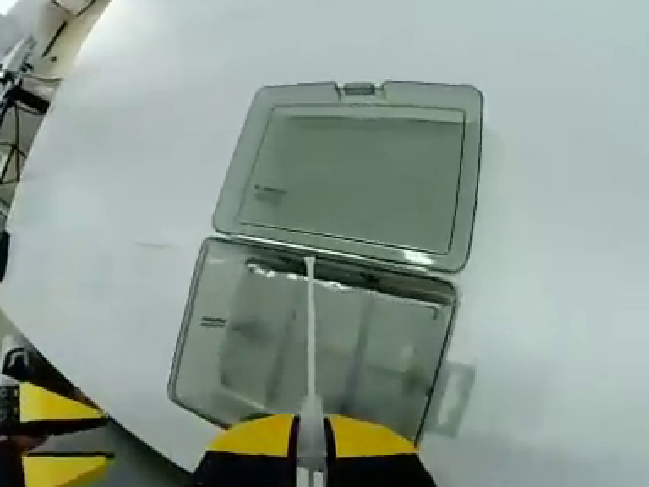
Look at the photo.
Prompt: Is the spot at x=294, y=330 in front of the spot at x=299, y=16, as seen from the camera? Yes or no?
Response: yes

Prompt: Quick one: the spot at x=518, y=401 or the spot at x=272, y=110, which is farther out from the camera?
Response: the spot at x=272, y=110

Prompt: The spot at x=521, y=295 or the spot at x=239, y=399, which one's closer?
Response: the spot at x=521, y=295

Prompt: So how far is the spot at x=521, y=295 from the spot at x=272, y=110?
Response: around 8.5 inches

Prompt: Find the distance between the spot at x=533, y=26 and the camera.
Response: around 8.9 inches

